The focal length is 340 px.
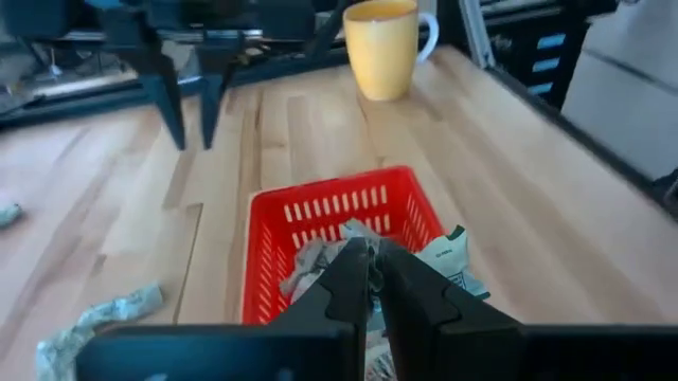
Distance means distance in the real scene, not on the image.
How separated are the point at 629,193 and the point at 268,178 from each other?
320 millimetres

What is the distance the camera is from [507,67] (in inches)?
22.81

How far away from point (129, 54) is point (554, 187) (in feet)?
1.118

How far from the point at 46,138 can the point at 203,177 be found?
12.97 inches

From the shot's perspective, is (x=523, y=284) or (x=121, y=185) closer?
(x=523, y=284)

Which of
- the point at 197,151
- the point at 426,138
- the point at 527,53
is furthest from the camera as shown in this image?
the point at 527,53

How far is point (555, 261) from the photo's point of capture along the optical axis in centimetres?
23.6

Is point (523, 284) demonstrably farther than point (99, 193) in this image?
No

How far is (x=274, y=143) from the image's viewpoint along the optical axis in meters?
0.406

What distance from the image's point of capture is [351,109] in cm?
44.7

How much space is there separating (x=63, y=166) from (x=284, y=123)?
0.286m

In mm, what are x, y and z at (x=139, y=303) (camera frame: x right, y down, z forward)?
(-144, 78, 242)

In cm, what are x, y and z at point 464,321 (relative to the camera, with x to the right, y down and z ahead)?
(2.1, 2.2, 5.8)

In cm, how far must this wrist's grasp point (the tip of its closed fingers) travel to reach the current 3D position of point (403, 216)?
15.0

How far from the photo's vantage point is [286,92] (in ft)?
1.688

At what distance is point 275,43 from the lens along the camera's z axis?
264 millimetres

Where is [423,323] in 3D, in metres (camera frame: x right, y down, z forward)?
(0.015, 0.023, 0.062)

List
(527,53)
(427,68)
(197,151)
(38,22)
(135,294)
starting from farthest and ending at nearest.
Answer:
1. (527,53)
2. (427,68)
3. (197,151)
4. (135,294)
5. (38,22)

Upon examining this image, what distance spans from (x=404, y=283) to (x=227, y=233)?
25.4 cm

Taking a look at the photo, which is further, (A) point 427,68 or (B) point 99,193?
(A) point 427,68

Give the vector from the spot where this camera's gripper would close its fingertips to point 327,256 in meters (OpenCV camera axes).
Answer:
(-0.020, 0.024, 0.131)

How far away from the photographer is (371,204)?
0.252 meters

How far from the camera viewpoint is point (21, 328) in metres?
0.250

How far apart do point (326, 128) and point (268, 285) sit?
0.252m

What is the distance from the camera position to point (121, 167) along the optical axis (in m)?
0.409

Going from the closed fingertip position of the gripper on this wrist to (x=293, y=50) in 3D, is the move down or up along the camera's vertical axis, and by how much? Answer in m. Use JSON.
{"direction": "up", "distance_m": 0.138}

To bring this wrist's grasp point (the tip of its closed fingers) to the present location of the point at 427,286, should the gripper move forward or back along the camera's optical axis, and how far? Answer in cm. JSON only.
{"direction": "back", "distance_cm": 3.7}
